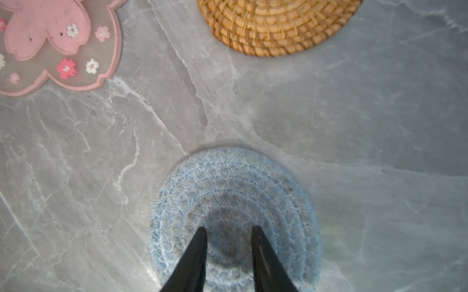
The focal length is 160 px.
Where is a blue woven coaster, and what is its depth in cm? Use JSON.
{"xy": [233, 202], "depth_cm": 9.9}
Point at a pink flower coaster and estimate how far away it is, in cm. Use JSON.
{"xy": [50, 43], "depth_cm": 12.4}
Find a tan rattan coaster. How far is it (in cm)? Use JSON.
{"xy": [276, 22], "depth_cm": 9.9}
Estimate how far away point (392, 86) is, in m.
0.095
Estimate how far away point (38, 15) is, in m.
0.126
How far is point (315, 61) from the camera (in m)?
0.101
